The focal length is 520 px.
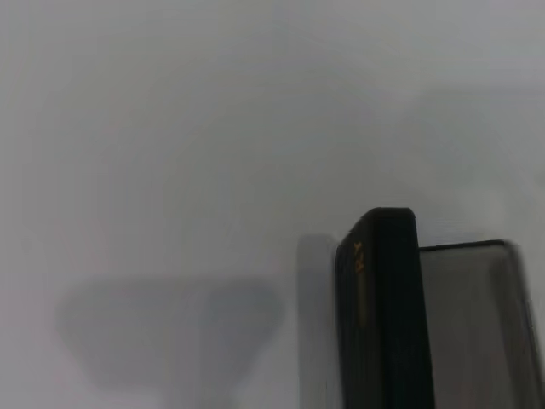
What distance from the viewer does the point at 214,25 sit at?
391mm

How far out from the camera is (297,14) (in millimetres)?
388
